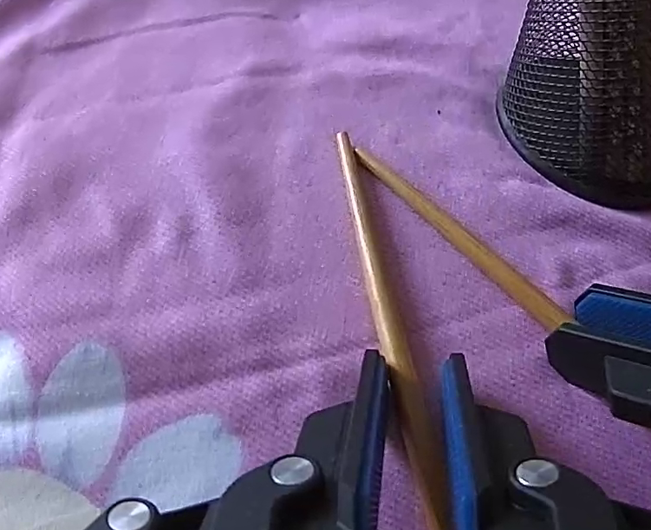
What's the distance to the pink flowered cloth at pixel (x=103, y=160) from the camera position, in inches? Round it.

Close to 7 in.

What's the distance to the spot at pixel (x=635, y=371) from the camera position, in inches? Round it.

Close to 4 in.

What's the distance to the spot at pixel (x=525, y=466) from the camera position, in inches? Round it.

Close to 3 in.

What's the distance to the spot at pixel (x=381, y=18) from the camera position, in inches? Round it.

Close to 8 in.

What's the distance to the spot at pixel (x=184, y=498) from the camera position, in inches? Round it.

Close to 4 in.

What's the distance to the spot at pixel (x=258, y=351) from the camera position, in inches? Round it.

Close to 5 in.

